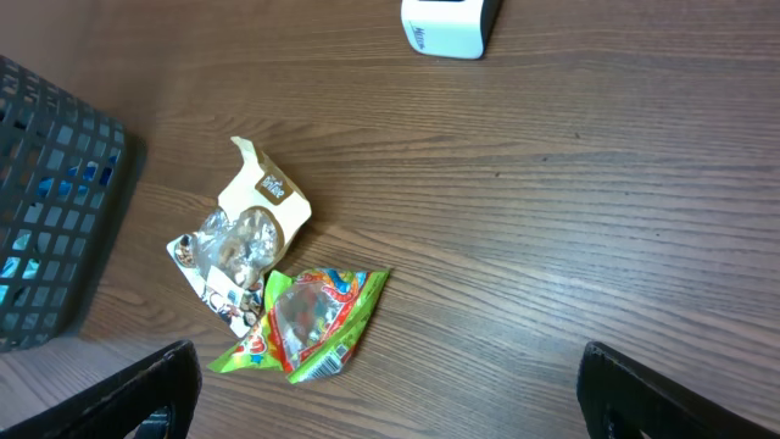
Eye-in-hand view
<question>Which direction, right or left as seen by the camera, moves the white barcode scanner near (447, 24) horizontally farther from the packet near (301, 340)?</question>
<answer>right</answer>
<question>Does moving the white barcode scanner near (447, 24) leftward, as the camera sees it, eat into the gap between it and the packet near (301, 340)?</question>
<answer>yes</answer>
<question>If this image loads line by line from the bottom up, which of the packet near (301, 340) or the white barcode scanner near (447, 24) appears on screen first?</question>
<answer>the packet</answer>
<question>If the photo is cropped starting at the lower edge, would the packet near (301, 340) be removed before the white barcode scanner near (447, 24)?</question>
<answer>yes</answer>
